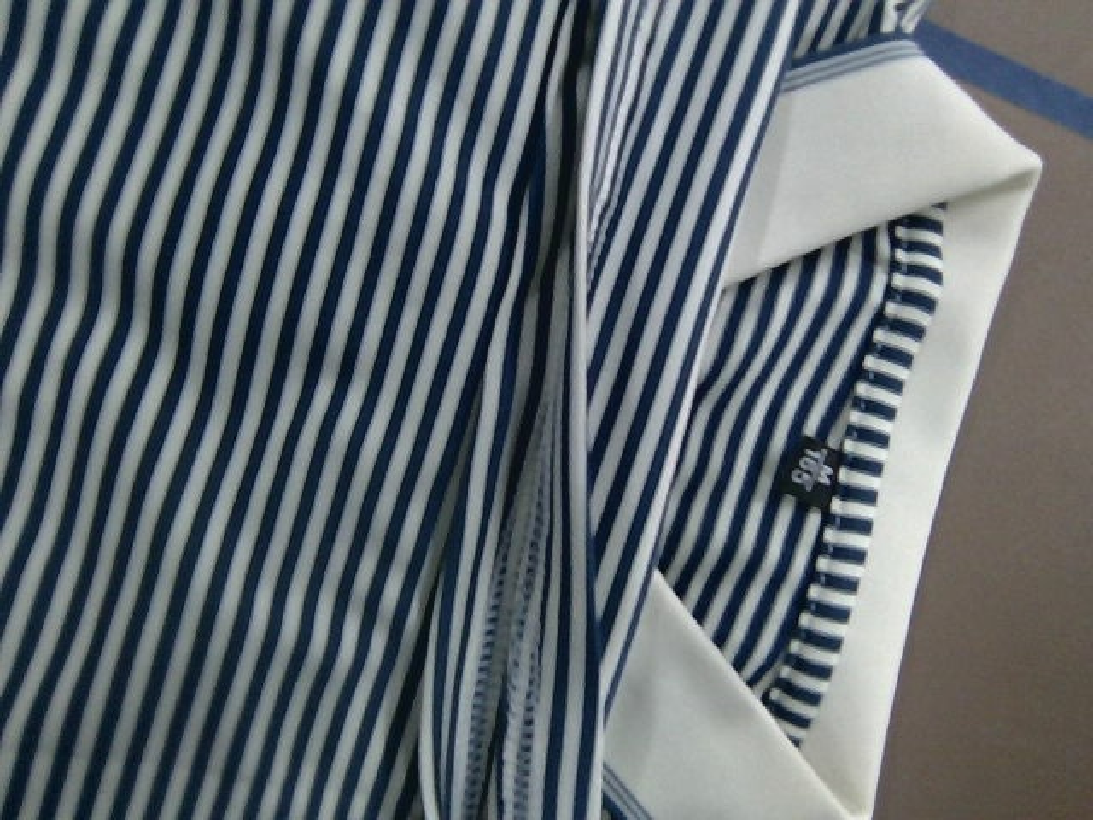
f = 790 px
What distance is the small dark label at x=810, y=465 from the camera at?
~17.8 centimeters
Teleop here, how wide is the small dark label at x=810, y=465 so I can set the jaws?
~1.3 centimeters
